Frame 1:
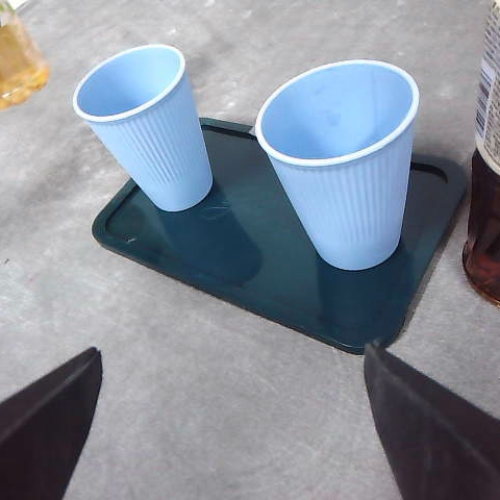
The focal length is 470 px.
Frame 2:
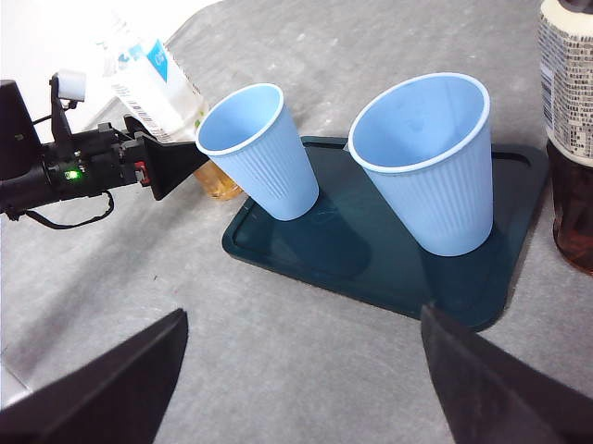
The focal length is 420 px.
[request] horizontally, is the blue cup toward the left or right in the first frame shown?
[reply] left
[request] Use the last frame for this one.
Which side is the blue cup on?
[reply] right
